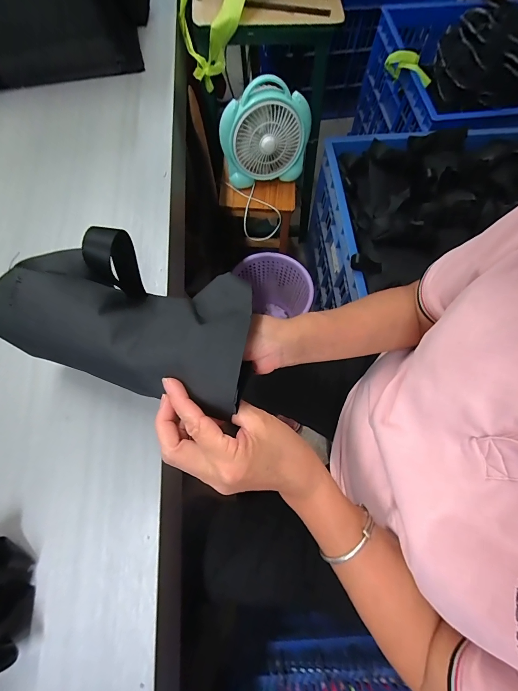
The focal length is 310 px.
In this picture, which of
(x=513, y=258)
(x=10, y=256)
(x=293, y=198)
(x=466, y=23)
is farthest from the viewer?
(x=466, y=23)

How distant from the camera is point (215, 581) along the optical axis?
1.507 feet

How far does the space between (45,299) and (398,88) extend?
1401mm

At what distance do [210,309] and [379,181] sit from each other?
2.526ft

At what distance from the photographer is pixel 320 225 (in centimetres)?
109.1

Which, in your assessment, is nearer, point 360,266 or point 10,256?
point 10,256

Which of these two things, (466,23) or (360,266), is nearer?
(360,266)

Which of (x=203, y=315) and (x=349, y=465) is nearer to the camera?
(x=203, y=315)

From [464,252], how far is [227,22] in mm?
738

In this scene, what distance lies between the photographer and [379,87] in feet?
4.14

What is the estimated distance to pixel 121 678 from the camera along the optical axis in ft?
1.05

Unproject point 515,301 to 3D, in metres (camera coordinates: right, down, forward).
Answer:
(0.176, -0.030, 0.214)

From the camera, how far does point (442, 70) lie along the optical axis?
1042 mm

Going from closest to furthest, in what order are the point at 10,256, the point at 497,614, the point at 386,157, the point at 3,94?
the point at 497,614 < the point at 10,256 < the point at 3,94 < the point at 386,157

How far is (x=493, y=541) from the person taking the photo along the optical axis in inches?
7.83

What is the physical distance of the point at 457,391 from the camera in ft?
0.81

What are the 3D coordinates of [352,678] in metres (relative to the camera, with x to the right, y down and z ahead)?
(0.175, 0.621, 0.582)

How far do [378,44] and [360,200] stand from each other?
2.850 feet

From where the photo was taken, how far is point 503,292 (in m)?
0.22

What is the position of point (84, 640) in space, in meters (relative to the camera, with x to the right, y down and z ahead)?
(-0.184, 0.311, 0.329)

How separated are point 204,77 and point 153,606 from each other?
103.3cm

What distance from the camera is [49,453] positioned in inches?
15.42

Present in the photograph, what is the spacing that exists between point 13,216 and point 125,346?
43.3cm
